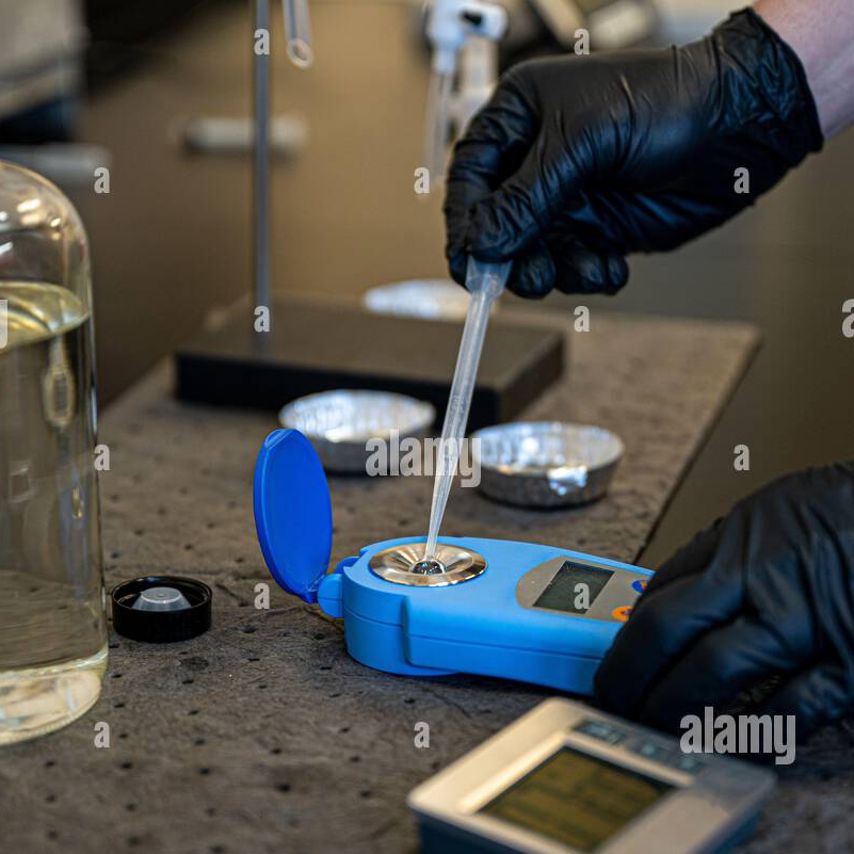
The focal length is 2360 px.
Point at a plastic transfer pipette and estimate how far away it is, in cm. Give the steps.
Location: (463, 388)
Endpoints: (423, 565), (490, 263)
Size in pixels = √((490 − 423)² + (565 − 263)²) = 309 px
Actual size ≈ 10.1 cm
Distance = focal length × actual size / size in pixels = 2360 × 10.1 / 309 = 77.1 cm
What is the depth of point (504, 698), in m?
0.700
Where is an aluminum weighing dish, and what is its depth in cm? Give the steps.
Location: (354, 423)
Endpoints: (283, 425), (435, 415)
Size in pixels = √((435 − 283)² + (425 − 415)²) = 152 px
Actual size ≈ 5.9 cm
Distance = focal length × actual size / size in pixels = 2360 × 5.9 / 152 = 91.6 cm
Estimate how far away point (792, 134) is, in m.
0.875
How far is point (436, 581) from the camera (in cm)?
71.4
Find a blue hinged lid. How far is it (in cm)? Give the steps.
Location: (293, 513)
Endpoints: (284, 429), (306, 600)
Size in pixels = √((306 − 284)² + (600 − 429)²) = 172 px
Actual size ≈ 5.3 cm
Distance = focal length × actual size / size in pixels = 2360 × 5.3 / 172 = 72.7 cm
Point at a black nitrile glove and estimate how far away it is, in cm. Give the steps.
Location: (625, 154)
Endpoints: (447, 229), (805, 79)
Size in pixels = √((805 − 447)² + (229 − 79)²) = 388 px
Actual size ≈ 13.8 cm
Distance = focal length × actual size / size in pixels = 2360 × 13.8 / 388 = 83.9 cm
